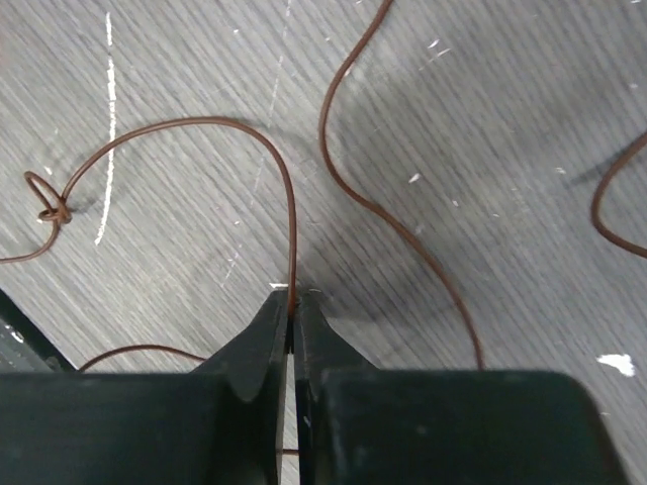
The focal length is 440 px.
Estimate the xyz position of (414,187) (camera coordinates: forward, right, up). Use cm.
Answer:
(12.7, 2.6, 1.6)

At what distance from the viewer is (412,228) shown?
0.13 metres

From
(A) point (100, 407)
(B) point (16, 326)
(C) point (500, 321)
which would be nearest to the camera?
(A) point (100, 407)

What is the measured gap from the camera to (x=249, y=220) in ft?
0.47

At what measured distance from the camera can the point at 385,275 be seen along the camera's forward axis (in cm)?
13.9

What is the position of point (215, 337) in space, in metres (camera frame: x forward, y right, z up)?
(0.166, -0.042, -0.037)

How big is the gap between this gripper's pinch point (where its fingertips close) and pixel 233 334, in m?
0.03

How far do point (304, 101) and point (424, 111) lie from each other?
3.3 cm

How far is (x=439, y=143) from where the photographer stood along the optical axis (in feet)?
0.40

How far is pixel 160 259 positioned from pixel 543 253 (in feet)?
0.41

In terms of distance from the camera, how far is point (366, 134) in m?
0.12

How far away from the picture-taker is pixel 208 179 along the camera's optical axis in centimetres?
14.0

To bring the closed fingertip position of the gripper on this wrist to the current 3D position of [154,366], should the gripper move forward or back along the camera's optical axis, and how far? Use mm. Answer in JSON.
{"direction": "forward", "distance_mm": 32}

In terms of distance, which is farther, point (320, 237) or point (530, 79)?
point (320, 237)

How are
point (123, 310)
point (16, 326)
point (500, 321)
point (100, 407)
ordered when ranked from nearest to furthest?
point (100, 407)
point (500, 321)
point (123, 310)
point (16, 326)

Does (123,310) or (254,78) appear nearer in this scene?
(254,78)

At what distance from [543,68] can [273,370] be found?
0.10m

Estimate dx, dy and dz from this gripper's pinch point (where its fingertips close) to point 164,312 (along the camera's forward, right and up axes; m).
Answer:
(0.018, -0.050, -0.008)

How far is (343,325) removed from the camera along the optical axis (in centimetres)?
15.1

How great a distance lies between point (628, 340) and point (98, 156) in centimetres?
17.6

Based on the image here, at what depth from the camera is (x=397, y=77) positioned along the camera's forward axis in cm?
11.6

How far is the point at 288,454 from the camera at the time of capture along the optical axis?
109 millimetres

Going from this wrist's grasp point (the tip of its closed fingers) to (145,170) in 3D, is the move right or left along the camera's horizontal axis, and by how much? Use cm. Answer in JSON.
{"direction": "left", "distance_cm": 4.8}

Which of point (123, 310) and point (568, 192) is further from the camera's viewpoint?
point (123, 310)

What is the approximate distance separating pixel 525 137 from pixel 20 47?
15.6 cm

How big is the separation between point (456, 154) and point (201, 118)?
0.246 ft

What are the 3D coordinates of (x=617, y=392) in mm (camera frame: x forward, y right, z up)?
(138, 90, -46)
